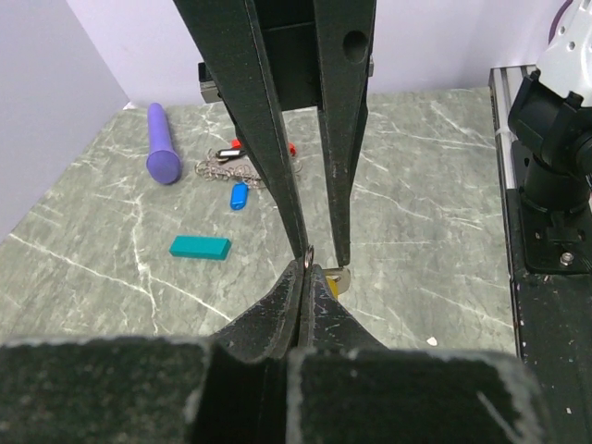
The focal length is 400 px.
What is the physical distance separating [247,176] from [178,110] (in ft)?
0.930

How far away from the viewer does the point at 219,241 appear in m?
0.502

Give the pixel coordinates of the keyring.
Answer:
[227, 169]

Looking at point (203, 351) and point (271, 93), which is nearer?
point (203, 351)

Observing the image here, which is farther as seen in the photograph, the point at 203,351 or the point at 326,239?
the point at 326,239

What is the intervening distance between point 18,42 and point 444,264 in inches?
28.13

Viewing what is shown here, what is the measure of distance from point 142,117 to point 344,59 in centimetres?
75.6

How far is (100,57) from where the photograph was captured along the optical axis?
79.4 cm

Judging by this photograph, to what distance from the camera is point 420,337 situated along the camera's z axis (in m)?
0.372

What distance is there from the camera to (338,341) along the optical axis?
0.078m

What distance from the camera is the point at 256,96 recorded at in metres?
0.128

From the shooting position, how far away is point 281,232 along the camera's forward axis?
1.657ft

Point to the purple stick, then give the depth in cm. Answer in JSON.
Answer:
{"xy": [160, 152], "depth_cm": 60.9}

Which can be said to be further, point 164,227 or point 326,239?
point 164,227

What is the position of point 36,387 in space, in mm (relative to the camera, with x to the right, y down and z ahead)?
(-21, 13, 33)

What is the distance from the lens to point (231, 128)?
2.267 feet

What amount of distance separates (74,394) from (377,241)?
17.30 inches

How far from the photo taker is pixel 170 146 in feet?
2.083

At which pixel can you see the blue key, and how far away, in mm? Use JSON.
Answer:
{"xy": [240, 195], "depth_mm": 561}

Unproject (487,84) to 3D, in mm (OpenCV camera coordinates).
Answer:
(319, -228, 641)
